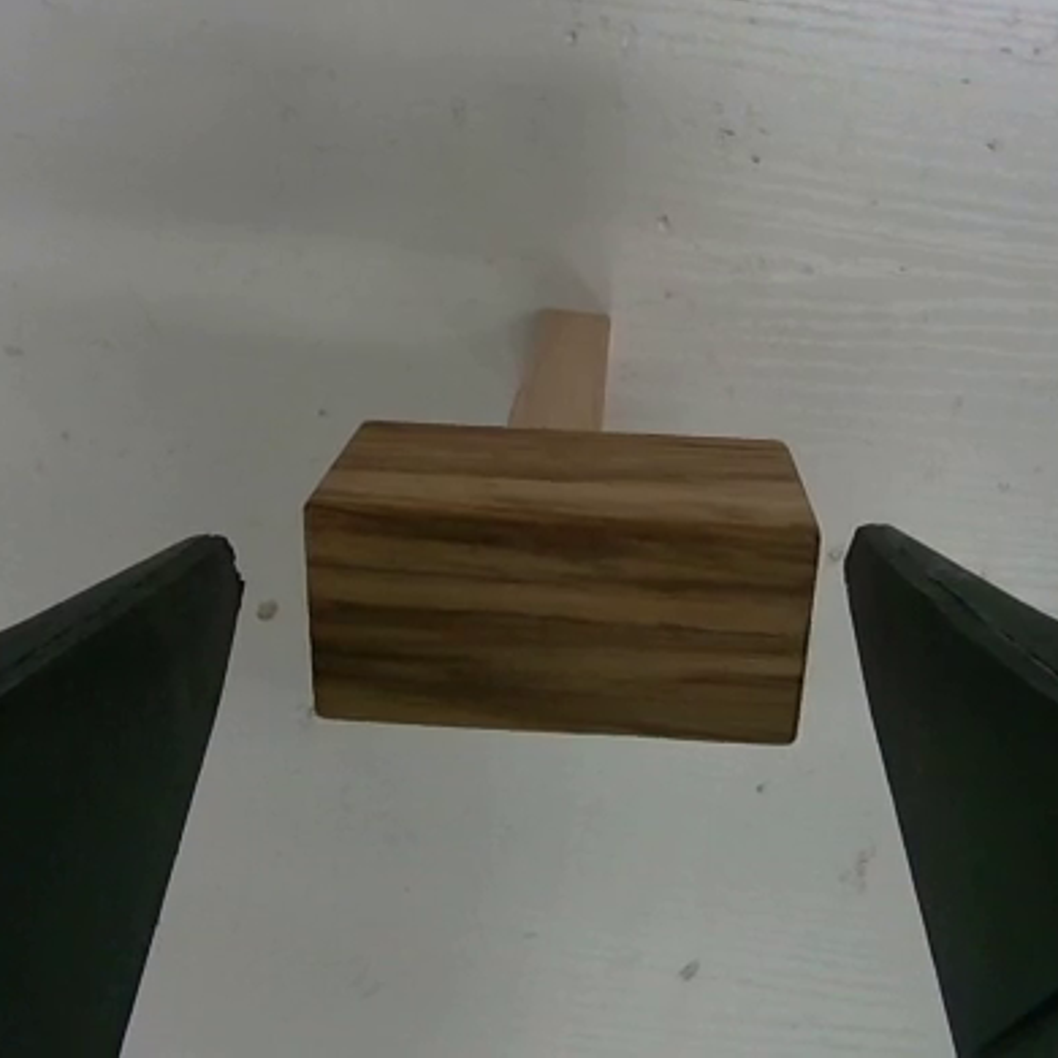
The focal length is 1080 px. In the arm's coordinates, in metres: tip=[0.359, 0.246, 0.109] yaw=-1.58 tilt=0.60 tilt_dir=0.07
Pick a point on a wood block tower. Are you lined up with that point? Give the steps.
Wood block tower: at (571, 367)
Going straight down, the gripper lands at: (539, 553)
Error right in the picture ≈ 0.000 m
Error up in the picture ≈ 0.013 m
Picture right, in the arm's axes = (cos(yaw), sin(yaw)) = (cos(-1.58), sin(-1.58)) = (-0.009, -1.000)
Picture up, in the arm's axes = (-sin(yaw), cos(yaw)) = (1.000, -0.009)
Move = error right · picture right + error up · picture up = 0.000 · (-0.009, -1.000) + 0.013 · (1.000, -0.009) = (0.013, 0.000) m
Target = tip + move = (0.359, 0.246) + (0.013, 0.000) = (0.372, 0.246) m
Length of the move = √(0.013² + 0.000²) = 0.013 m
Lined up (within 0.02 m)? 0.013 < 0.02, so yes
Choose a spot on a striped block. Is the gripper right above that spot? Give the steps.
Striped block: at (560, 638)
Going straight down, the gripper lands at: (539, 553)
Error right in the picture ≈ 0.004 m
Error up in the picture ≈ -0.001 m
Picture right, in the arm's axes = (cos(yaw), sin(yaw)) = (cos(-1.58), sin(-1.58)) = (-0.009, -1.000)
Picture up, in the arm's axes = (-sin(yaw), cos(yaw)) = (1.000, -0.009)
Move = error right · picture right + error up · picture up = 0.004 · (-0.009, -1.000) + (-0.001) · (1.000, -0.009) = (-0.001, -0.004) m
Target = tip + move = (0.359, 0.246) + (-0.001, -0.004) = (0.358, 0.242) m
Length of the move = √((-0.001)² + (-0.004)²) = 0.004 m
Lined up (within 0.02 m)? 0.004 < 0.02, so yes
